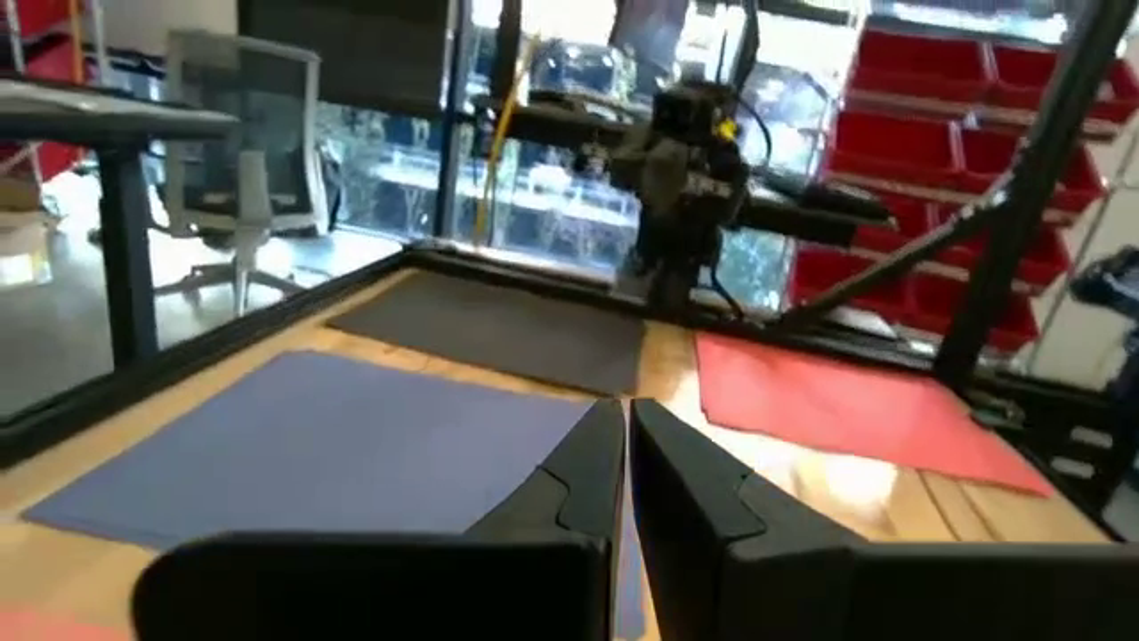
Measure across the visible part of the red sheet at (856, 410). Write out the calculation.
Physical size ≈ 32.8 cm
Opposite edges: (699, 378), (1003, 440)
Apparent size = sqrt((1003 - 699)^2 + (440 - 378)^2) = 310 px
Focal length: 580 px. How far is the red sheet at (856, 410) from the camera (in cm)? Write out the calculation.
Distance from the camera = focal length * physical size / apparent size = 580 * 32.8 / 310 = 61.4 cm
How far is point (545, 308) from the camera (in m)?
0.731
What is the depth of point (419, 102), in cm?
320.5
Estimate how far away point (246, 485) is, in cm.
33.5
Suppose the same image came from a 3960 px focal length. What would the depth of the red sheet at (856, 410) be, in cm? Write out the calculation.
Distance from the camera = focal length * physical size / apparent size = 3960 * 32.8 / 310 = 419.0 cm
